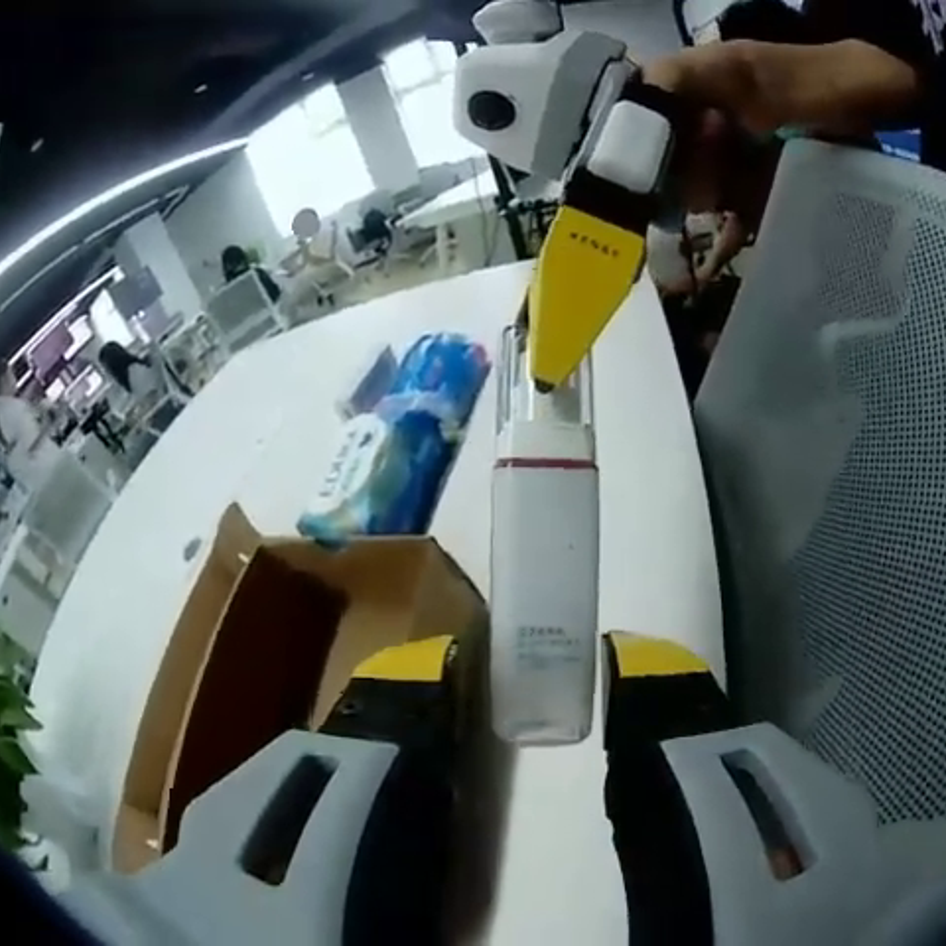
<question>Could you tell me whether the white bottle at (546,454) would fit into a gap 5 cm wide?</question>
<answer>Yes</answer>
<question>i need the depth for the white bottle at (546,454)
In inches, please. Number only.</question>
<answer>4.3</answer>
